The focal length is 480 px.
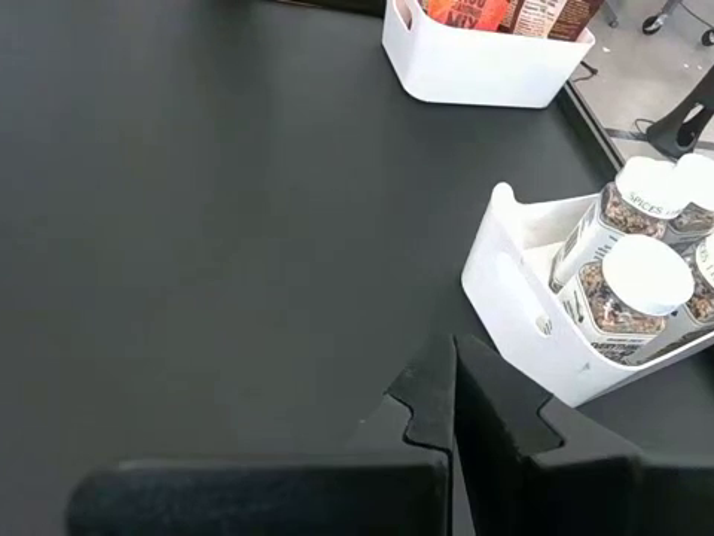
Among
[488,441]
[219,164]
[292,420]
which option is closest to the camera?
[488,441]

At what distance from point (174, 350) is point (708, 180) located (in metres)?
0.36

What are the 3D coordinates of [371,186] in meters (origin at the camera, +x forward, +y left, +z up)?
(0.394, -0.012, 0.066)

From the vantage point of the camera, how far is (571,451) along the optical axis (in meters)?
0.06

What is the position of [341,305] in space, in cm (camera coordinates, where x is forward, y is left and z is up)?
(32.0, 1.0, -2.5)

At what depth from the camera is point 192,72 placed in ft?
1.43

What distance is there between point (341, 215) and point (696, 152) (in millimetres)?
2364

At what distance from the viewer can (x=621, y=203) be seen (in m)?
0.29

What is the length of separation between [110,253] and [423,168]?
0.25 meters

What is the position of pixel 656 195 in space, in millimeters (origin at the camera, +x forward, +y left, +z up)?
(279, -184, 44)

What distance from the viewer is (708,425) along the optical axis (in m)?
0.32

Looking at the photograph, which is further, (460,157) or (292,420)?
(460,157)

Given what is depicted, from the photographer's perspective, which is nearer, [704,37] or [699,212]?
[699,212]

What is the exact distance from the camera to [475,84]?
47.7 cm

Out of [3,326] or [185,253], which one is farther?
[185,253]

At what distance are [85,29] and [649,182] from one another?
0.47 metres

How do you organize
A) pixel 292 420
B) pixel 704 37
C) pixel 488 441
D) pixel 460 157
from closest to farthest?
pixel 488 441, pixel 292 420, pixel 460 157, pixel 704 37

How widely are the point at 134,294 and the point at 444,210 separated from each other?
0.766 feet

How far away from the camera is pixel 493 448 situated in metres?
0.07

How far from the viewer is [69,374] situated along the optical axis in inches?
10.39

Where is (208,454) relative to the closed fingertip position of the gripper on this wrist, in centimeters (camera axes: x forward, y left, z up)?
(14.4, 9.6, -7.6)

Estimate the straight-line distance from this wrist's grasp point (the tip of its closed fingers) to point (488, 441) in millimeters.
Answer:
38

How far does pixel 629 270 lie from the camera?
237 mm

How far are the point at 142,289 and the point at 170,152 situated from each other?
4.82 inches

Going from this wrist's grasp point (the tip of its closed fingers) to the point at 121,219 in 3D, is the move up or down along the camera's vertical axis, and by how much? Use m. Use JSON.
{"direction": "up", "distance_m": 0.050}

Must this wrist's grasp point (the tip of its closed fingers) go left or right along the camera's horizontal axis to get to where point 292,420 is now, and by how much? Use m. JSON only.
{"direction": "left", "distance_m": 0.057}

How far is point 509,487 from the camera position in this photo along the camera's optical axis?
2.42 inches
